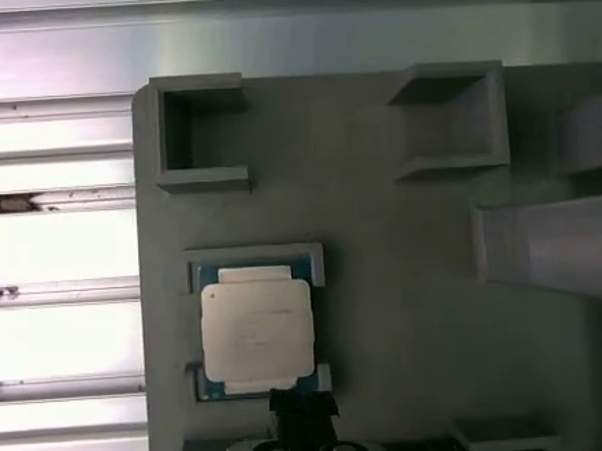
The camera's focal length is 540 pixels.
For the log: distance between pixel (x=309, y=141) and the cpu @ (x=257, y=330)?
approx. 0.080 m

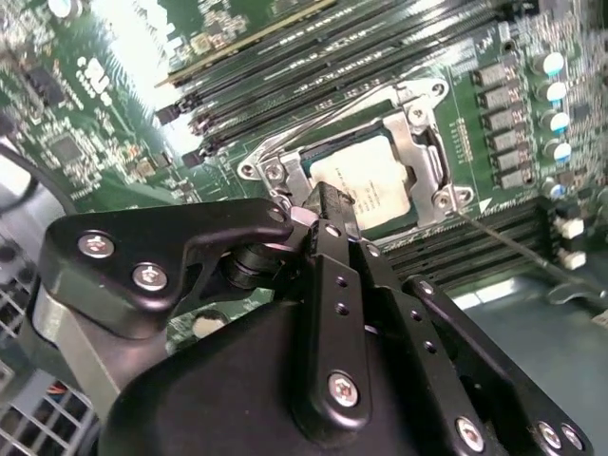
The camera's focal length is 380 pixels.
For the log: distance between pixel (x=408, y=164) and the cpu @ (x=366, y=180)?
approx. 0.021 m

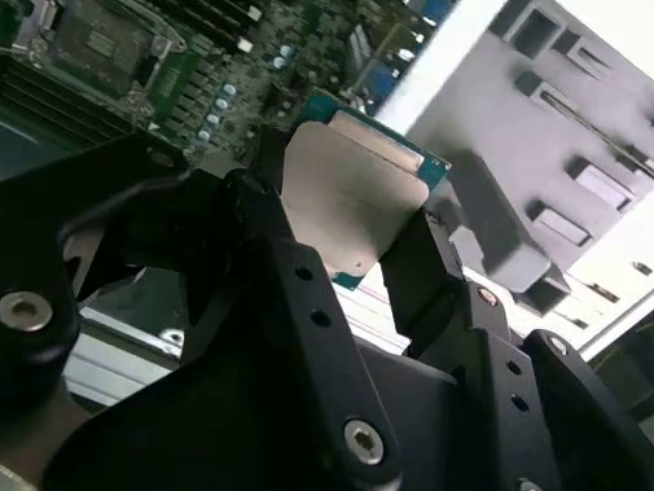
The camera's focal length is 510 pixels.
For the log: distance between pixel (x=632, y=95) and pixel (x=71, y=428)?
approx. 0.442 m

